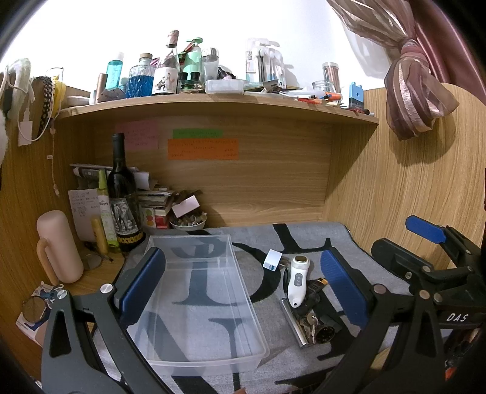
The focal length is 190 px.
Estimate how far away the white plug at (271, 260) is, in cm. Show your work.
Physical size ≈ 4.3 cm
Endpoints: (268, 269), (276, 250)
Size in pixels = sqrt((276 - 268)^2 + (269 - 250)^2) = 21 px
Depth = focal length * physical size / size in pixels = 190 * 4.3 / 21 = 38.9 cm
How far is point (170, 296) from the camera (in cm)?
28.3
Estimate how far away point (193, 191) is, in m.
0.552
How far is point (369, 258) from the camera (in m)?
0.382
